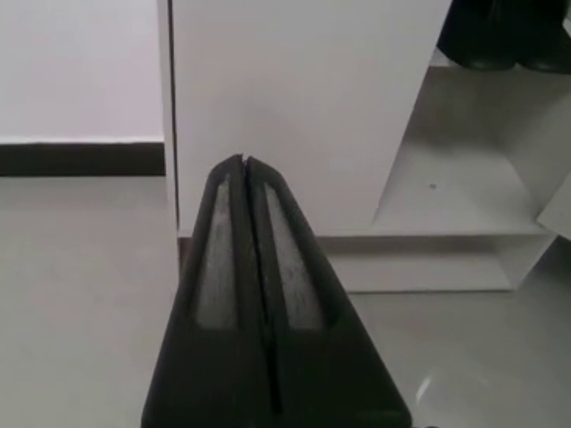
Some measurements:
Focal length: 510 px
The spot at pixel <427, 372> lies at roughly 66cm from the camera.
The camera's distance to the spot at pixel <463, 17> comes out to 54cm.
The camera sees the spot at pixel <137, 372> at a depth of 59cm.
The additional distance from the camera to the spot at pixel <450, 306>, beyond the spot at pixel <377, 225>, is 11cm.
